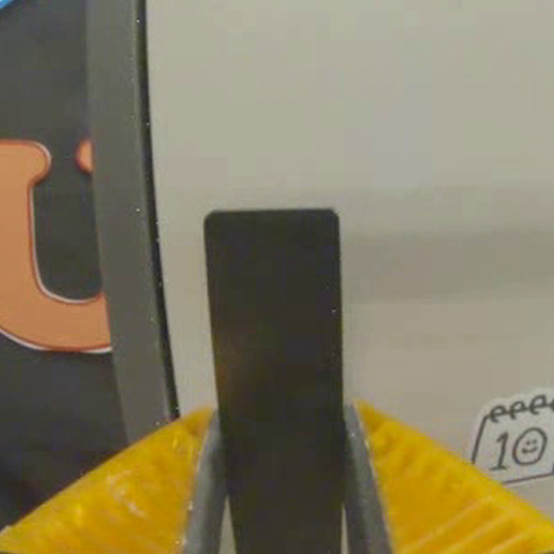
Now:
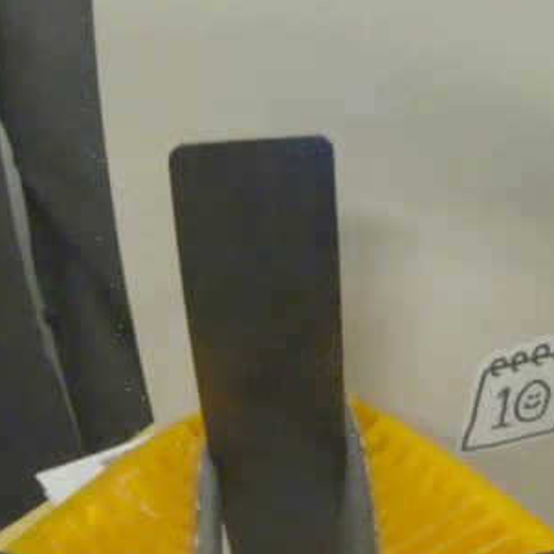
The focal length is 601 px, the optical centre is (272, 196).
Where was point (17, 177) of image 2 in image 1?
out of view
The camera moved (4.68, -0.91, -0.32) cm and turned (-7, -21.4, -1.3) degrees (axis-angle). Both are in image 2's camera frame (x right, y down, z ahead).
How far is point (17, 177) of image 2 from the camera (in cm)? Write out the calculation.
Match in image 1: out of view, so can't triangulate
Depth: about 117.1 cm
